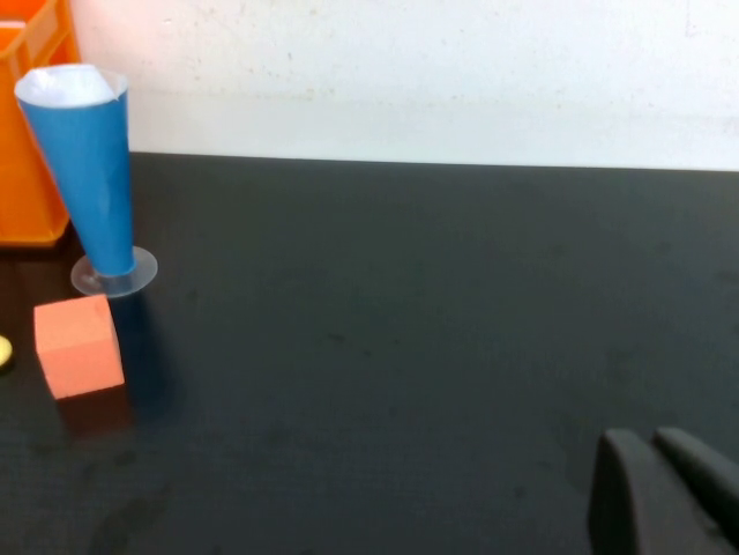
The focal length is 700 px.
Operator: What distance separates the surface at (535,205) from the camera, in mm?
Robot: 559 mm
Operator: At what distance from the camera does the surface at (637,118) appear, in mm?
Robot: 593 mm
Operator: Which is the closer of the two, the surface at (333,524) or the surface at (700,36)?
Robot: the surface at (333,524)
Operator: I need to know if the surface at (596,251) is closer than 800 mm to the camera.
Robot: yes
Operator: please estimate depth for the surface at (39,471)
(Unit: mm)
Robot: 342 mm
